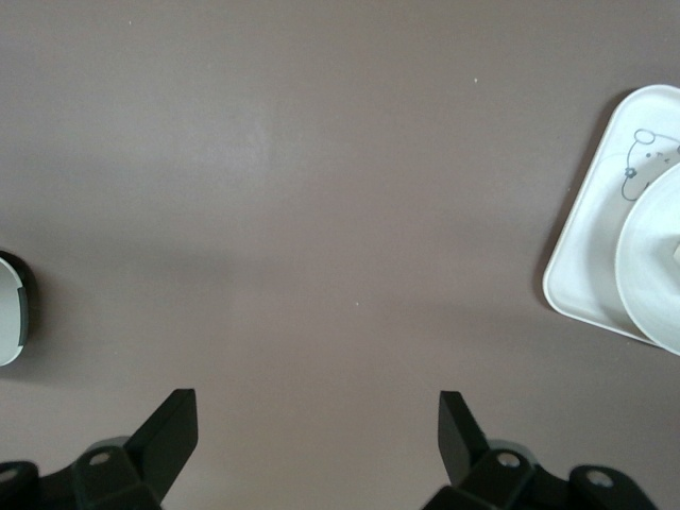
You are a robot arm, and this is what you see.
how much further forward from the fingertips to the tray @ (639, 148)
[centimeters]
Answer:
About 22.5 cm.
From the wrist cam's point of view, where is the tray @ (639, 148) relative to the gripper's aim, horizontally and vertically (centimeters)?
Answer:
28.2 cm to the right, then 14.6 cm up.
